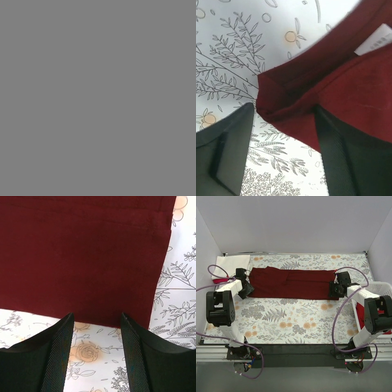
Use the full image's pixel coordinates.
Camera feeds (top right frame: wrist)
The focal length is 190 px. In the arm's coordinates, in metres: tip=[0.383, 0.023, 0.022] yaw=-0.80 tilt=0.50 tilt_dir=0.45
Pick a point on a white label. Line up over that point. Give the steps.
White label: at (377, 40)
Spot straight below the gripper: (282, 106)
Gap right in the image ≈ 0.078 m
Gap up in the image ≈ 0.051 m
Image right, in the arm's axes = (cos(yaw), sin(yaw)) = (cos(-0.80), sin(-0.80)) = (0.697, -0.717)
Image up, in the arm's axes = (-sin(yaw), cos(yaw)) = (0.717, 0.697)
Move = gap right × image right + gap up × image up = 0.078 × (0.697, -0.717) + 0.051 × (0.717, 0.697) = (0.091, -0.020) m
New position = tip + move = (0.383, 0.023) + (0.091, -0.020) = (0.474, 0.003) m
Distance to move = √(0.091² + (-0.020)²) = 0.093 m
Lined up already (within 0.02 m)? 0.093 ≥ 0.02, so no
